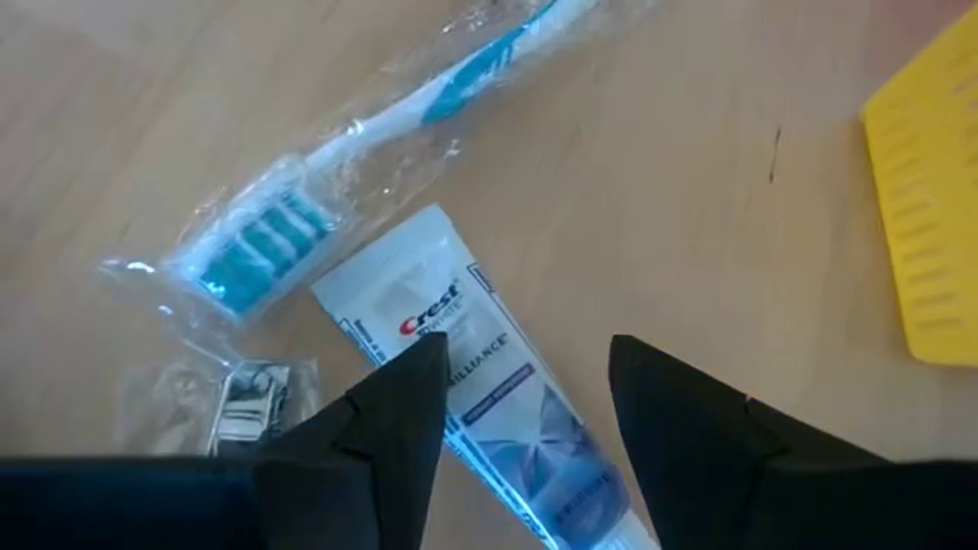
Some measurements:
Query: Suppose a robot must pull the toothbrush seen at (x=252, y=254), not push it, so it ends up further off-centre in the image. Which side of the toothbrush seen at (x=252, y=254) should the gripper hold, left or right?
A. right B. left
Result: B. left
Query: To move the view from the toothpaste tube seen at (x=408, y=291) over to the toothbrush seen at (x=252, y=254), should the frame pan left or right?
A. left B. right
Result: A. left
